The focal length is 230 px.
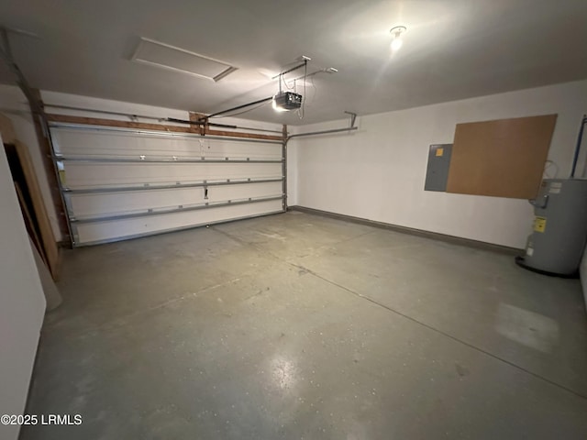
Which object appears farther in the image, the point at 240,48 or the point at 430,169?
the point at 430,169

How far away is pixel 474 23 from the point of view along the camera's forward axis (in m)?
1.69

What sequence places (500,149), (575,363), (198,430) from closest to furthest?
(198,430) < (575,363) < (500,149)

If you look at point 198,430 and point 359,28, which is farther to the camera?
point 359,28

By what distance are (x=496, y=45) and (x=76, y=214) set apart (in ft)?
19.3

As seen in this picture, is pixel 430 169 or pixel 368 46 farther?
pixel 430 169

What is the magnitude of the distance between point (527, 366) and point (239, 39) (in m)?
3.31

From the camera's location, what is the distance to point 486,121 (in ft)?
11.9

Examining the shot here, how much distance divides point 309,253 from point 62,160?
4.19 metres

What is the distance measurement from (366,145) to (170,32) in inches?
167

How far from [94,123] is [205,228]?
103 inches

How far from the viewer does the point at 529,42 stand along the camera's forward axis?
197 centimetres

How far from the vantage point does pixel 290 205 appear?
7.08m

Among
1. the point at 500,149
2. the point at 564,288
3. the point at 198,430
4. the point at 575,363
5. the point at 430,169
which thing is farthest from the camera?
the point at 430,169

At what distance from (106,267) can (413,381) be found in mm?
3747

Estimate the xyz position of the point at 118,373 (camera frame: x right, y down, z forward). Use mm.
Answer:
(-1168, 1027, 1551)

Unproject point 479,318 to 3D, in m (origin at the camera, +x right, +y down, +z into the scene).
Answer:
(1.68, 0.89, 2.10)

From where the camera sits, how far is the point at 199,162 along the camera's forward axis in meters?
5.09

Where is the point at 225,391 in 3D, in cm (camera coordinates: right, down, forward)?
(-42, 106, 143)

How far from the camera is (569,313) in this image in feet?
7.11

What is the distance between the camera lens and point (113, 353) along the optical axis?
67.6 inches

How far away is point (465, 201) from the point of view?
3.98 metres

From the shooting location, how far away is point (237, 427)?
1.23 meters
